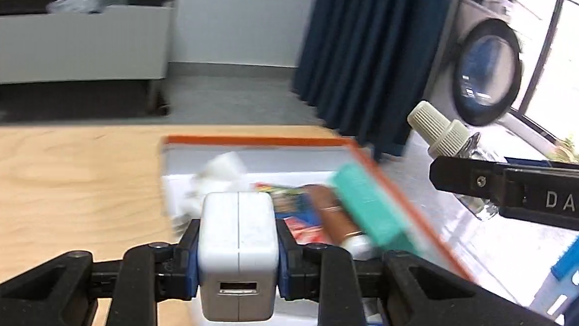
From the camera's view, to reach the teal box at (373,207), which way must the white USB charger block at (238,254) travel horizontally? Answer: right
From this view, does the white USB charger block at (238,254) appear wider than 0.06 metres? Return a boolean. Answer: false
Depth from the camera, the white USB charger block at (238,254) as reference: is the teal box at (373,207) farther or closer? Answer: farther
